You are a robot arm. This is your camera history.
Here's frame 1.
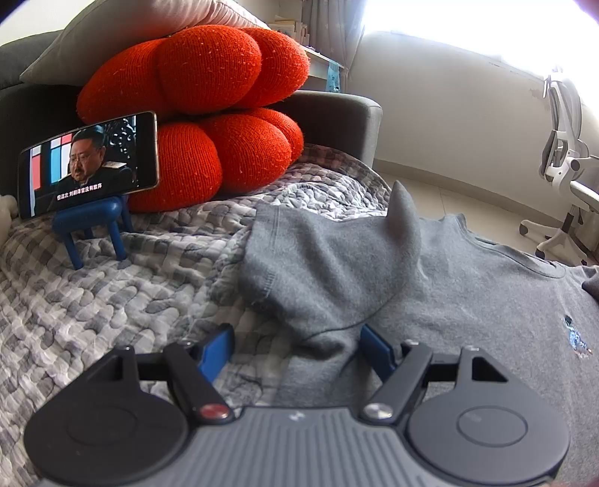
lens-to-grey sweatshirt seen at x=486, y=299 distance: 18.1cm.
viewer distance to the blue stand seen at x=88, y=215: 19.2cm.
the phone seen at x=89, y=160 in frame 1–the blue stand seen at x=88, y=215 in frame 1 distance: 5.5cm.
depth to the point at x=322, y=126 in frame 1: 47.8cm.
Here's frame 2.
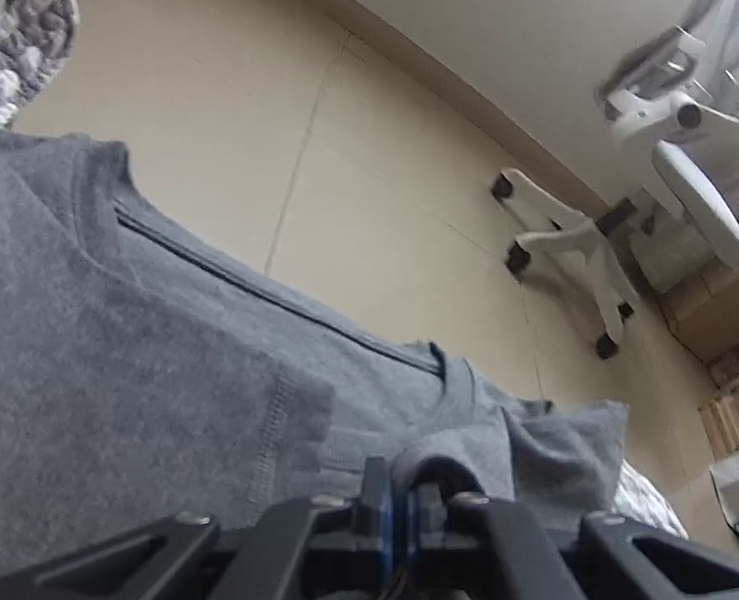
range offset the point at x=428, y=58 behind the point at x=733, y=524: 40.6cm.
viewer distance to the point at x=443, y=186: 150.5cm.
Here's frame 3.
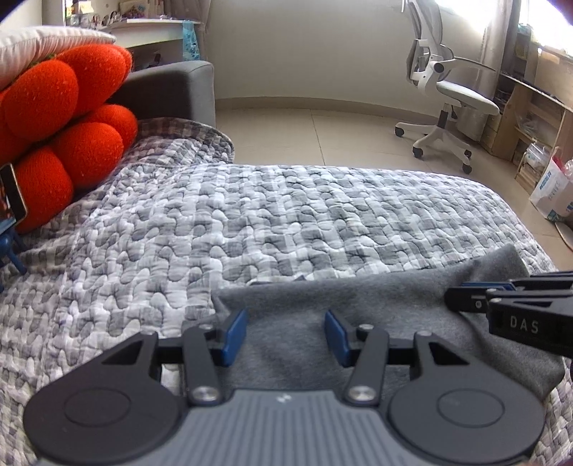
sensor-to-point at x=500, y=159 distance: 157.4cm.
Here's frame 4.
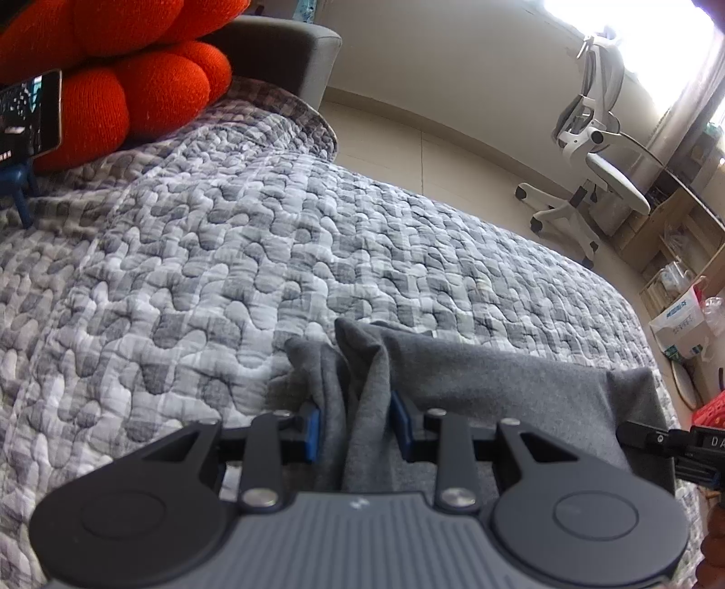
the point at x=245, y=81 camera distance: 42.4cm.
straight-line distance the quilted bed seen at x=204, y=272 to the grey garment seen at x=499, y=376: 18.1cm.
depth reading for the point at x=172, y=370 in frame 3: 15.6cm.
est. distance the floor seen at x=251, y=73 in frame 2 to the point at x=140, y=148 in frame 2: 43.7cm.
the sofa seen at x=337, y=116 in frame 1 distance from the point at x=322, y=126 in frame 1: 3.4cm.
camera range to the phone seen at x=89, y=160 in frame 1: 19.5cm.
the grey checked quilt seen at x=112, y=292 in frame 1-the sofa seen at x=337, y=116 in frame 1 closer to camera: The grey checked quilt.
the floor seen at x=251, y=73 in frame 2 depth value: 125.5cm.
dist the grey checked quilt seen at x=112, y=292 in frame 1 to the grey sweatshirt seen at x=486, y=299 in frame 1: 30.0cm.
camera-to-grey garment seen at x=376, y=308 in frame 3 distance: 16.4cm.
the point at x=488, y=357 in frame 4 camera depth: 17.5cm.
